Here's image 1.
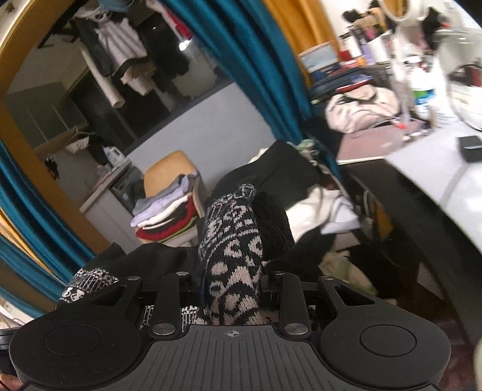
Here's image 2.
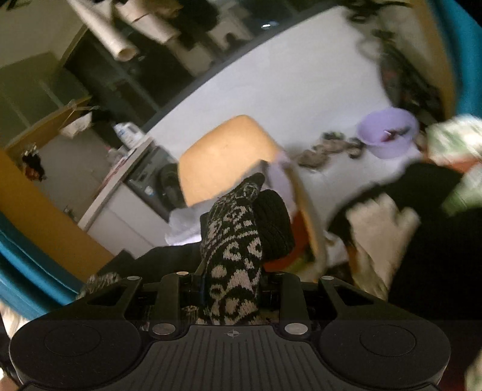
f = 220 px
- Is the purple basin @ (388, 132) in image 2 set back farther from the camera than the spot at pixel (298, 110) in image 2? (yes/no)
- no
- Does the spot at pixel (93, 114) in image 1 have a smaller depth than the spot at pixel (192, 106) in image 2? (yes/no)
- no
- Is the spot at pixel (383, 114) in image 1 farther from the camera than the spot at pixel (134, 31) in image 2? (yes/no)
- no
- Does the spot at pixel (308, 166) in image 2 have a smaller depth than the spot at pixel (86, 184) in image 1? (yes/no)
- yes
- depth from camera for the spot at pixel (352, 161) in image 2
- 1.37 m
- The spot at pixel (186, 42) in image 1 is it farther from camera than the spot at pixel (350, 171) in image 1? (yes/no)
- yes
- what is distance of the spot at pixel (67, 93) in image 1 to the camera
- 2.14 m
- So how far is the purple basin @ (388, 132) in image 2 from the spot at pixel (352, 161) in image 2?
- 0.38 m
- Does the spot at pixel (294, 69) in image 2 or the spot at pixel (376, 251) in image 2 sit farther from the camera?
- the spot at pixel (294, 69) in image 2
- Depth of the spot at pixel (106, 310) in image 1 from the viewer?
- 0.06 m
